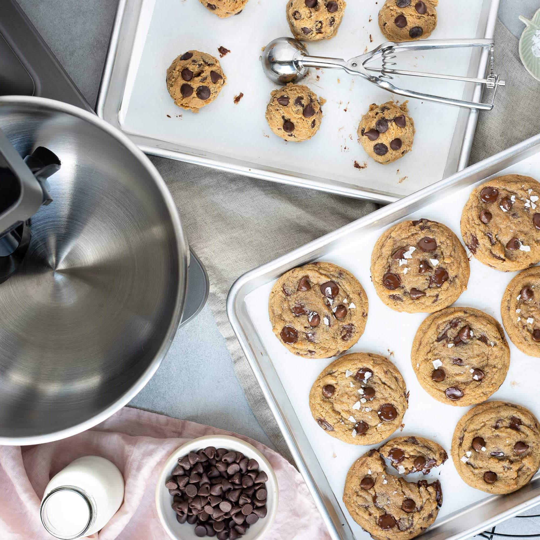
Q: Distance of the baked chocolate chip cookie at [318, 310] from the lens? A rough figure will do. Say it as you would aloud.
A: six hundred eighty-four millimetres
Q: The metal cookie scoop — depth? A rough figure will do. Say it as you would aloud.
A: seven hundred twenty-one millimetres
Q: I'm checking: the surface at [314, 318] further than 1000 millimetres from the camera?
A: nope
Q: Let me know the depth of the surface at [497, 393]. A rough figure will do. Say it as you would aloud.
A: seven hundred one millimetres
Q: Can you tell if the surface at [390, 143] is more than 500 millimetres away from the camera?
A: yep
Q: Check whether the distance from the camera to the surface at [270, 206] exceeds 2000 millimetres.
A: nope
Q: how far is it the metal cookie scoop at [298, 65] to the baked chocolate chip cookie at [318, 310]
A rough figure will do. Say it as you would aloud.
A: two hundred twenty-nine millimetres
